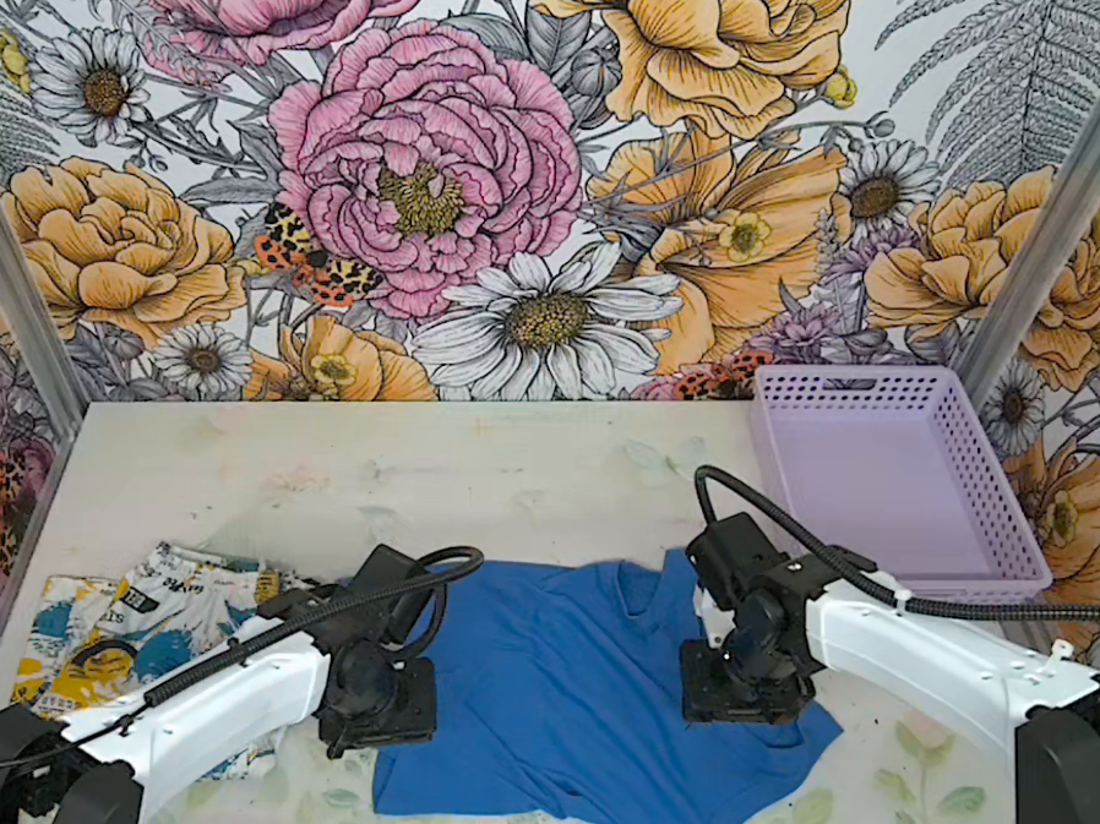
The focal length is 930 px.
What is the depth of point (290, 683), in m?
0.595
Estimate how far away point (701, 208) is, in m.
1.055
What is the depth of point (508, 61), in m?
0.931
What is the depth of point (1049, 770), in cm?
46.3
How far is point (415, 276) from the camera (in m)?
1.120
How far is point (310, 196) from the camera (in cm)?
103.8
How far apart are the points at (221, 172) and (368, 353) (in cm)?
29.2
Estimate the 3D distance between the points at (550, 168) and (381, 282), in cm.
24.7
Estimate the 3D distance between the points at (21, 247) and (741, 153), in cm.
82.3
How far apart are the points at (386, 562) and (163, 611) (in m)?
0.388
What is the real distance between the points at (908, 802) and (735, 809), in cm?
17.0
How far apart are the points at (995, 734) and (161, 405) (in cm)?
106.7
